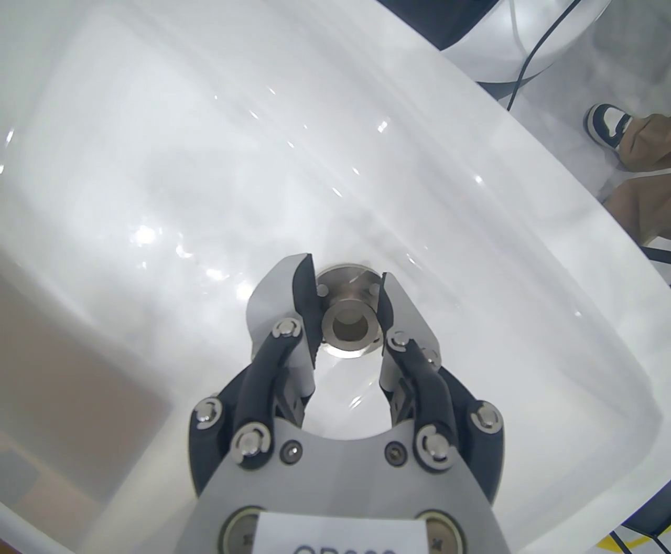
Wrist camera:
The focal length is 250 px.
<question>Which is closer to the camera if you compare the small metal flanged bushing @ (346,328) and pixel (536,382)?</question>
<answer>The small metal flanged bushing @ (346,328).</answer>
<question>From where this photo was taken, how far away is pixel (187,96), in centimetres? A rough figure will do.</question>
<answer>12 cm.</answer>
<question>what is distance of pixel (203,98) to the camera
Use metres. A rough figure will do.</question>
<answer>0.12 m.</answer>
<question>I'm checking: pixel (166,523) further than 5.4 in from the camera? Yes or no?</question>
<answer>Yes.</answer>
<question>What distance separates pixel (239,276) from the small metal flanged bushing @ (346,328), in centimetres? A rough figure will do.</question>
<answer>7 cm.</answer>
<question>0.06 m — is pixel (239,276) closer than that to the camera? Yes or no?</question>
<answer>No.</answer>
